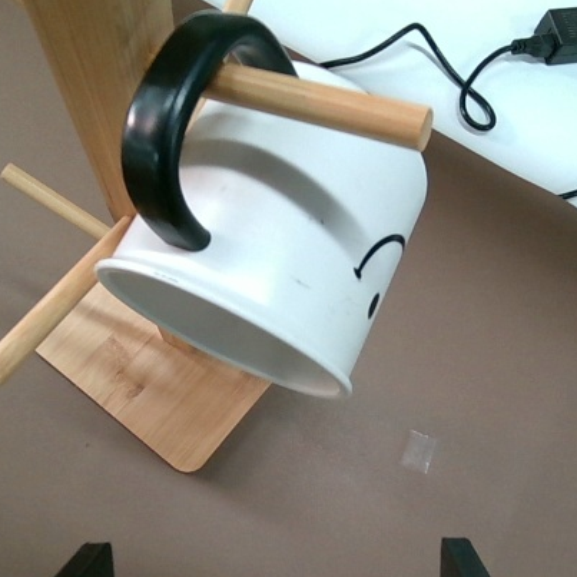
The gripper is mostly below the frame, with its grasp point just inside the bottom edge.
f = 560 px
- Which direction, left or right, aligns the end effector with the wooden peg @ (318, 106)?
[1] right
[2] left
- 1
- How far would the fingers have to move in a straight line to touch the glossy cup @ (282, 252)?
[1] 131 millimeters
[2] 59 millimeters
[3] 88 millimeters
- 3
